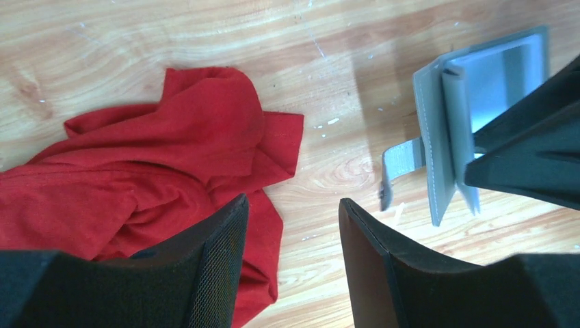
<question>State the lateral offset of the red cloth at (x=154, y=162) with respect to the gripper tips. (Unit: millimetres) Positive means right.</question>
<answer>-89</answer>
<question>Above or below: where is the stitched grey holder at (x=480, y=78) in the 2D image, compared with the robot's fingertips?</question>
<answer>Above.</answer>
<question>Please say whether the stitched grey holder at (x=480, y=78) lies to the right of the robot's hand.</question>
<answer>Yes.</answer>
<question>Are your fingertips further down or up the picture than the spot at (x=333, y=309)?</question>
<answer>Up.</answer>
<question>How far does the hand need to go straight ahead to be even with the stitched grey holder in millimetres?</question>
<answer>114</answer>
